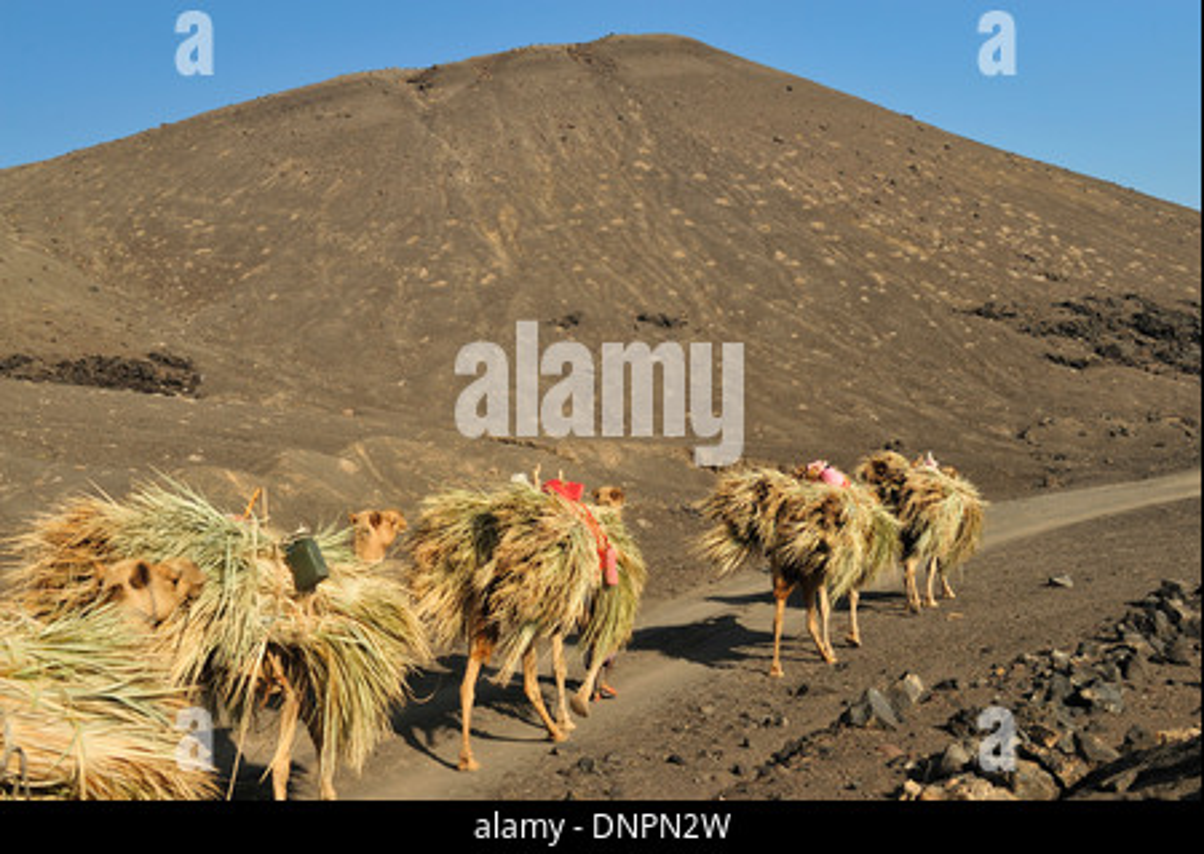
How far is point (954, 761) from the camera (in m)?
7.473
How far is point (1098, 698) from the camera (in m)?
8.367
